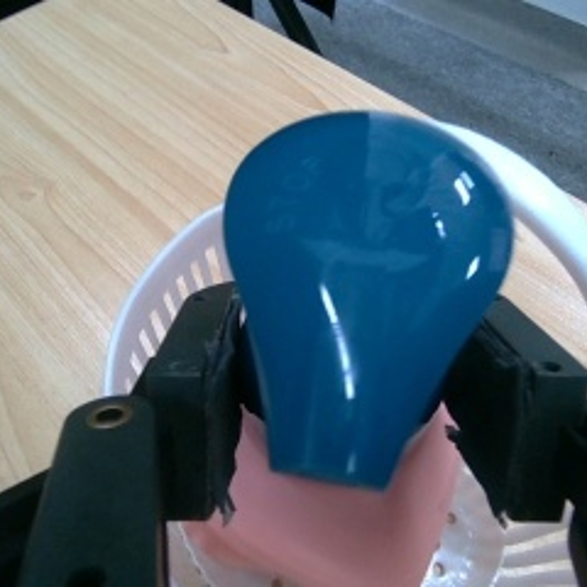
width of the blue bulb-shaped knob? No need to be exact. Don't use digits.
four centimetres

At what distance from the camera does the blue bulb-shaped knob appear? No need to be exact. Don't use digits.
eight centimetres

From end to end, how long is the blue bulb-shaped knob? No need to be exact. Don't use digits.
five centimetres

